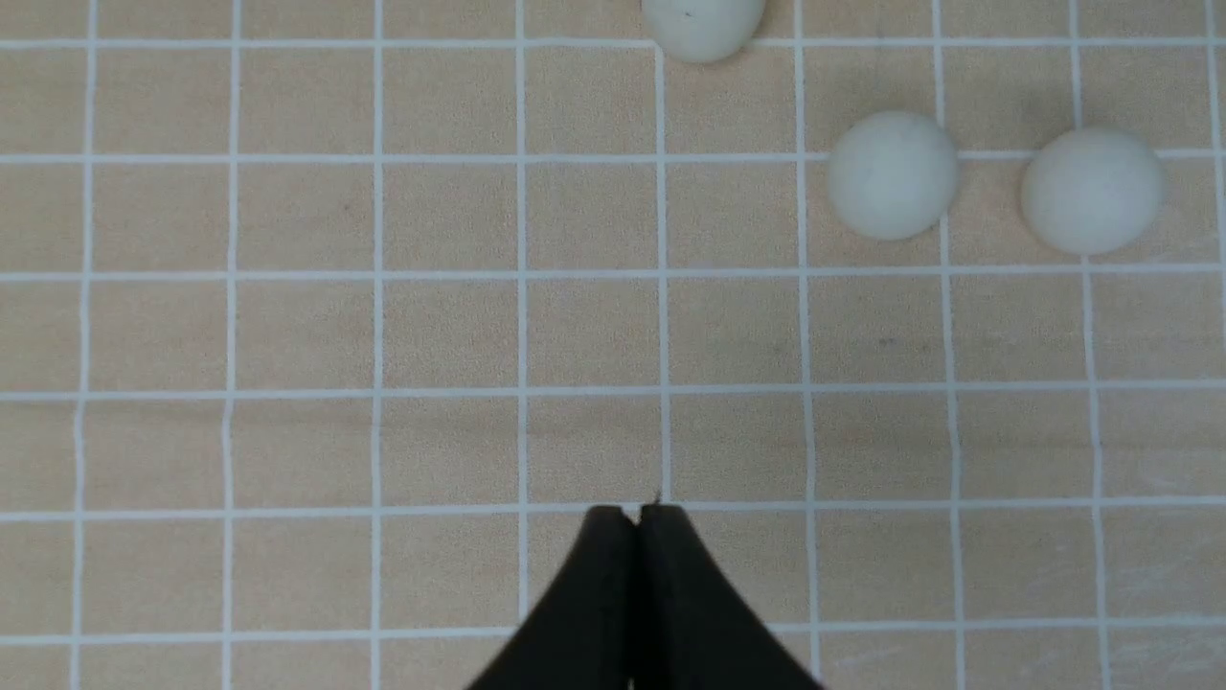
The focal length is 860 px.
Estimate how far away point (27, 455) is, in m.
0.282
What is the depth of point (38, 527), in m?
0.280
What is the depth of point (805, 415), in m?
0.289
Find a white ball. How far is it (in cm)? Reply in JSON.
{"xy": [1092, 183], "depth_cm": 25.9}
